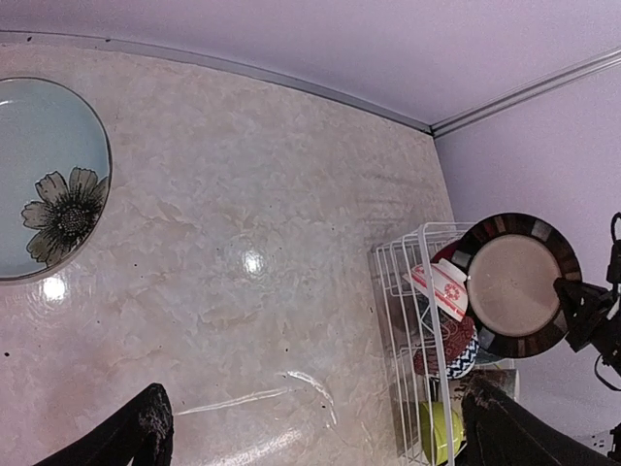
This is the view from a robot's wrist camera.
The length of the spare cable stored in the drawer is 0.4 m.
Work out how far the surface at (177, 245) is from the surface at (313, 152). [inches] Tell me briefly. Somewhere around 10.1 in.
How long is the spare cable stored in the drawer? The spare cable in the drawer is 0.4 m long.
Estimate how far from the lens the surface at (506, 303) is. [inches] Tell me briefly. About 18.0 in.
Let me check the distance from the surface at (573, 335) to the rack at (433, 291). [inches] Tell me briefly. Roughly 8.0 in.
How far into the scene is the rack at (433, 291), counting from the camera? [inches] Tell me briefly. 16.8 in or so.
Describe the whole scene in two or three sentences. The camera looks down at a shiny, pale marbled surface with plain light walls behind it. On the left is part of a light blue plate decorated with a dark flower, and on the right a white wire rack holds bowls, cups and a plate with a dark rim. Two dark gripper fingers reach in from the bottom, and another dark device is at the right edge near the rimmed plate.
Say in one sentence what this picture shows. A pale marbled tabletop holds a light blue plate with a dark flower on it and a white wire rack filled with dishes, with dark gripper fingers at the bottom edge.
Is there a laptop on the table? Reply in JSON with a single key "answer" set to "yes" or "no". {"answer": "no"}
